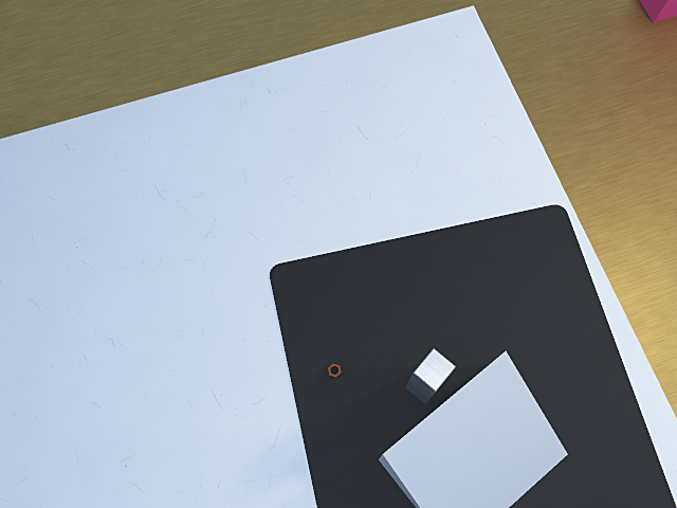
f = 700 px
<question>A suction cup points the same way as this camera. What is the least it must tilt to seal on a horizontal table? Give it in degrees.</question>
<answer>20</answer>
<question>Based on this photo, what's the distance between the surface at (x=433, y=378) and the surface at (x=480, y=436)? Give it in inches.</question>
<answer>3</answer>
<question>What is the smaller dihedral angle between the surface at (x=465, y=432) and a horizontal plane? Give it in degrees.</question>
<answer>32</answer>
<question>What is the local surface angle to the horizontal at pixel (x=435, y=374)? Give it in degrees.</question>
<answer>0</answer>
